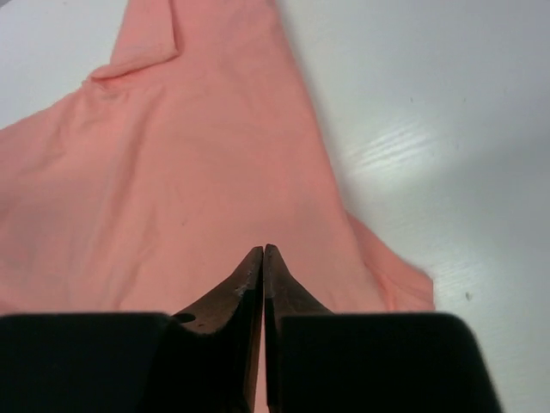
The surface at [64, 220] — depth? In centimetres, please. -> Around 36.7 cm.
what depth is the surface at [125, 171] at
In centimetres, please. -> Around 34.6 cm.
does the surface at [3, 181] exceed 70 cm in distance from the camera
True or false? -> False.
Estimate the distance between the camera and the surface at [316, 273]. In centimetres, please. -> Around 31.0 cm.
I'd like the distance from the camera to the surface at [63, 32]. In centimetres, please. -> Around 35.3 cm.
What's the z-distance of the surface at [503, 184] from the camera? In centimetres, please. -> Around 27.6 cm.
